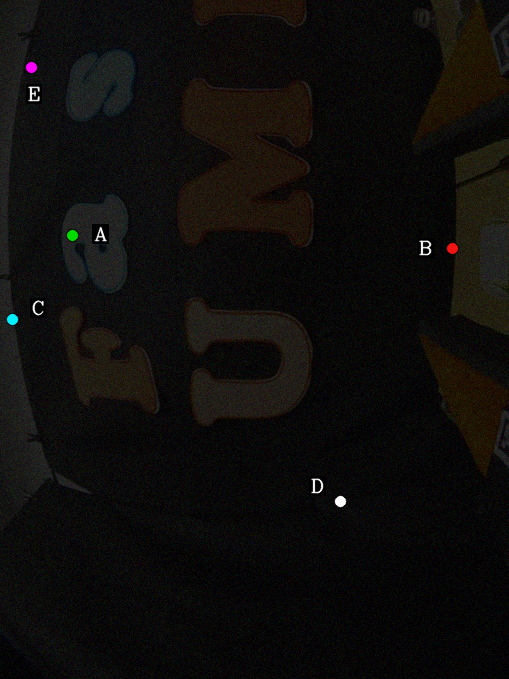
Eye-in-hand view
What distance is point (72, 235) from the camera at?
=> Estimated at 69.7cm.
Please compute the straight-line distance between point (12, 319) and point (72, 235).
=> About 47.4cm apart.
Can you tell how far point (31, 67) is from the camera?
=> 54.4cm, roughly.
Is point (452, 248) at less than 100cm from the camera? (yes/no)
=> Yes
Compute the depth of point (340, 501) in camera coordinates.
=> Maybe 78.6cm.
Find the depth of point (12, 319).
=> 86.1cm from the camera.
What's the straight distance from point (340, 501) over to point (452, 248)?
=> Straight line: 67.2cm.
